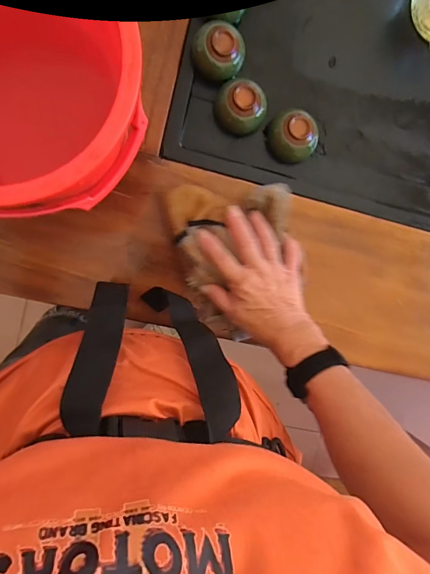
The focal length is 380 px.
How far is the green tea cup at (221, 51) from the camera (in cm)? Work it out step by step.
Edge pixels: (218, 20), (218, 82)
Real size: about 7.3 cm
Apparent size = 82 - 20 = 62 px
Distance from the camera = focal length * real size / apparent size = 380 * 7.3 / 62 = 44.7 cm
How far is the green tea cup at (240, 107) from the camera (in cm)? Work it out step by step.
Edge pixels: (240, 78), (240, 137)
Real size: about 7.1 cm
Apparent size = 137 - 78 = 59 px
Distance from the camera = focal length * real size / apparent size = 380 * 7.1 / 59 = 45.7 cm
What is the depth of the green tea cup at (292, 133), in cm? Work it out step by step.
Edge pixels: (293, 109), (293, 164)
Real size: about 6.8 cm
Apparent size = 164 - 109 = 55 px
Distance from the camera = focal length * real size / apparent size = 380 * 6.8 / 55 = 47.0 cm
